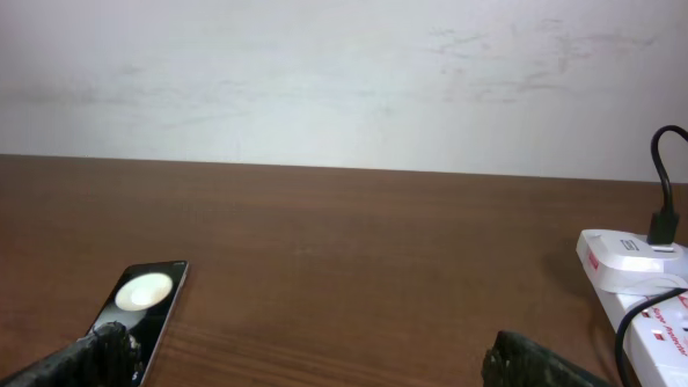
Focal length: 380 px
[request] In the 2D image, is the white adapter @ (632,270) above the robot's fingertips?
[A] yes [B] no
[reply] [A]
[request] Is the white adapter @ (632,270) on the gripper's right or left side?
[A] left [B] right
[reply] [B]
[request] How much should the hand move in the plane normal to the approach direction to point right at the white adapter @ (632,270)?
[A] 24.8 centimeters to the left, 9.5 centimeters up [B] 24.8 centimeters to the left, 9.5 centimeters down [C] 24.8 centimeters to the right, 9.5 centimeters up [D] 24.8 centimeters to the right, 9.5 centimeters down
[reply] [D]
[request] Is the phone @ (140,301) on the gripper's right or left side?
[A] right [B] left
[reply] [B]
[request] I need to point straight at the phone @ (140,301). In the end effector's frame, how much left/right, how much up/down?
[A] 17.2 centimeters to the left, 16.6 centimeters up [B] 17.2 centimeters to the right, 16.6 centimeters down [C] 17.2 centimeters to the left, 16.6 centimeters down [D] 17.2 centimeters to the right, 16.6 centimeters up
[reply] [C]
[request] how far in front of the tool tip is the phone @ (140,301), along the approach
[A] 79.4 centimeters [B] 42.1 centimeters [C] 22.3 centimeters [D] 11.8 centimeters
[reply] [C]
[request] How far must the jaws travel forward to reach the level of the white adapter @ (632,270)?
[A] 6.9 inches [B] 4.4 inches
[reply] [A]
